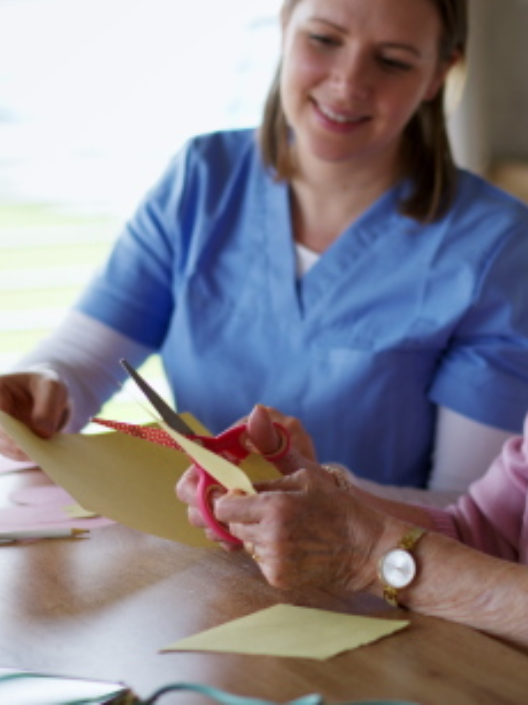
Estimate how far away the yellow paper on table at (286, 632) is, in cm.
122.2
